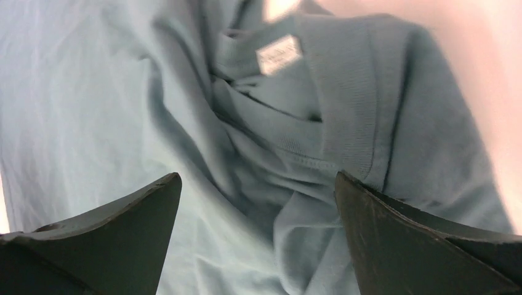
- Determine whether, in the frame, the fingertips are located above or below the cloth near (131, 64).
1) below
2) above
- 1
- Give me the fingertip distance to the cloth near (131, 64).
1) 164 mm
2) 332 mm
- 1
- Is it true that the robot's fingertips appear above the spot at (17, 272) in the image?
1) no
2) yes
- 2
